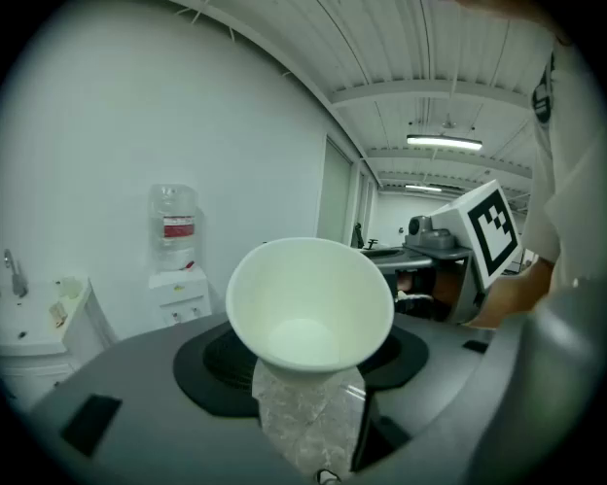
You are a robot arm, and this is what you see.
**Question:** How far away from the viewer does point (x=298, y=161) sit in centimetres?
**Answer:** Somewhere near 152 centimetres.

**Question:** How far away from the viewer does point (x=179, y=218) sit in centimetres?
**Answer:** Somewhere near 57 centimetres.

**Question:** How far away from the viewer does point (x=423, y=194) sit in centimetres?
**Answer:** Somewhere near 443 centimetres.

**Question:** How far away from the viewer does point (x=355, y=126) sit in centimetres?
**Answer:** Somewhere near 218 centimetres.

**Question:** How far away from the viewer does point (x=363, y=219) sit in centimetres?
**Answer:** Somewhere near 412 centimetres.

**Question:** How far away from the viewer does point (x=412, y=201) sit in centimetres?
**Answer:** Somewhere near 481 centimetres.

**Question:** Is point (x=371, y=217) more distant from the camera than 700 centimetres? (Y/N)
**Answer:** N

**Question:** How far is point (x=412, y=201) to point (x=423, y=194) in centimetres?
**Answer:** I get 49 centimetres.

